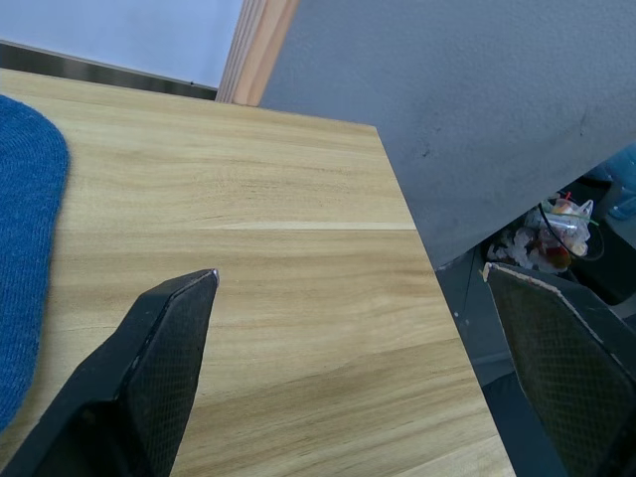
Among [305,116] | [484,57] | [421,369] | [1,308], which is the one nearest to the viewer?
[1,308]

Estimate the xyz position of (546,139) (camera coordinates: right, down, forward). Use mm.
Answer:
(429, -180, 719)

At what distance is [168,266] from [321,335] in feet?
0.26

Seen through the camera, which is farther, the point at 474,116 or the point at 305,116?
the point at 474,116

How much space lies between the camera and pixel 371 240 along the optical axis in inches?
9.43

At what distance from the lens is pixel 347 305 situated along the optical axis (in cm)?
20.7

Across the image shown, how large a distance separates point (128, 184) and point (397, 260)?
0.16m

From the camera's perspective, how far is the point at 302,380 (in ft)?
0.57

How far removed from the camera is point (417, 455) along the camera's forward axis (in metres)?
0.18

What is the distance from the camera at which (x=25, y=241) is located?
0.525 ft

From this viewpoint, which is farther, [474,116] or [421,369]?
[474,116]

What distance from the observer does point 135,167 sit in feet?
0.66

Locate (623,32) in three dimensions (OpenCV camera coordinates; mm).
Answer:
(417, -277, 521)

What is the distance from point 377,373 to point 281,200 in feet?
0.36

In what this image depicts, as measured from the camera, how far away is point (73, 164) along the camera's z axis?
187mm

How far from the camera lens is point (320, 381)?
7.02 inches

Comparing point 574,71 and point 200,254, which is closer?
point 200,254

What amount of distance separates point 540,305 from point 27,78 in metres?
0.26

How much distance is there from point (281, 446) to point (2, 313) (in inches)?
4.66

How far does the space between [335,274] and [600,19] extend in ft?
1.79

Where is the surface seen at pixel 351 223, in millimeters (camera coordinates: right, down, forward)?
(21, -8, 241)

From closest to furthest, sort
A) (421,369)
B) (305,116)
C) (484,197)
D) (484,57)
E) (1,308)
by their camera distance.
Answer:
(1,308) < (421,369) < (305,116) < (484,57) < (484,197)

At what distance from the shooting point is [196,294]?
8.8 centimetres
